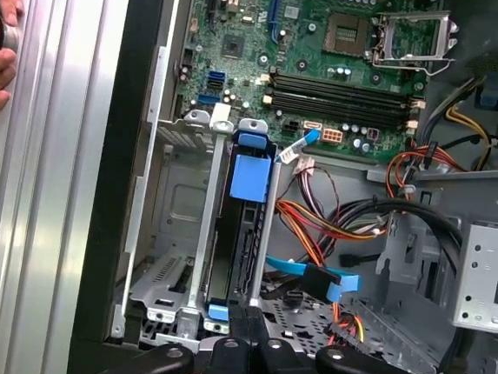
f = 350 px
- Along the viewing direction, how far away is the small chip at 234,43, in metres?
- 0.344 m
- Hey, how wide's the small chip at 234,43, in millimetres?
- 21 mm
